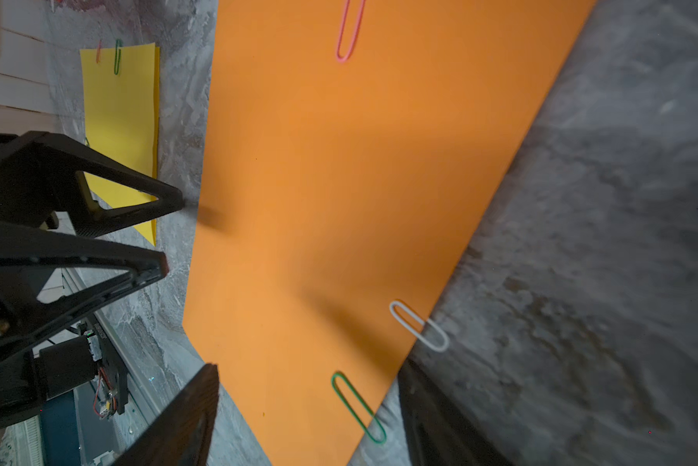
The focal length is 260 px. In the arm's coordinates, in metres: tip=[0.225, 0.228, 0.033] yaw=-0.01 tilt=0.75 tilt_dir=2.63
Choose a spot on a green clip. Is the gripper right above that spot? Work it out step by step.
Green clip: pixel (358, 407)
Going straight down, the gripper lands at: (345, 350)
Offset right in the image ≈ 0.007 m
Offset up in the image ≈ -0.022 m
Image right, in the arm's axes = (cos(yaw), sin(yaw)) = (cos(-0.01), sin(-0.01)) = (1.000, -0.010)
Image up, in the arm's axes = (-sin(yaw), cos(yaw)) = (0.010, 1.000)
Move = offset right * image right + offset up * image up = 0.007 * (1.000, -0.010) + (-0.022) * (0.010, 1.000) = (0.007, -0.022) m
Target = tip + move = (0.225, 0.228) + (0.007, -0.022) = (0.232, 0.206) m
Length of the move = sqrt(0.007^2 + (-0.022)^2) = 0.023 m
Lined up (within 0.02 m)? 0.023 >= 0.02, so no
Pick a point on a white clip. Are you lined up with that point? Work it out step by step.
White clip: pixel (419, 325)
Going straight down, the gripper lands at: (345, 350)
Offset right in the image ≈ 0.030 m
Offset up in the image ≈ 0.020 m
Image right, in the arm's axes = (cos(yaw), sin(yaw)) = (cos(-0.01), sin(-0.01)) = (1.000, -0.010)
Image up, in the arm's axes = (-sin(yaw), cos(yaw)) = (0.010, 1.000)
Move = offset right * image right + offset up * image up = 0.030 * (1.000, -0.010) + 0.020 * (0.010, 1.000) = (0.030, 0.020) m
Target = tip + move = (0.225, 0.228) + (0.030, 0.020) = (0.255, 0.248) m
Length of the move = sqrt(0.030^2 + 0.020^2) = 0.036 m
Lined up (within 0.02 m)? 0.036 >= 0.02, so no
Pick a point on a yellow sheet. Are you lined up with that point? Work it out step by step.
Yellow sheet: pixel (120, 113)
Going straight down, the gripper lands at: (345, 350)
Offset right in the image ≈ -0.247 m
Offset up in the image ≈ 0.132 m
Image right, in the arm's axes = (cos(yaw), sin(yaw)) = (cos(-0.01), sin(-0.01)) = (1.000, -0.010)
Image up, in the arm's axes = (-sin(yaw), cos(yaw)) = (0.010, 1.000)
Move = offset right * image right + offset up * image up = -0.247 * (1.000, -0.010) + 0.132 * (0.010, 1.000) = (-0.246, 0.134) m
Target = tip + move = (0.225, 0.228) + (-0.246, 0.134) = (-0.021, 0.362) m
Length of the move = sqrt((-0.246)^2 + 0.134^2) = 0.280 m
Lined up (within 0.02 m)? 0.280 >= 0.02, so no
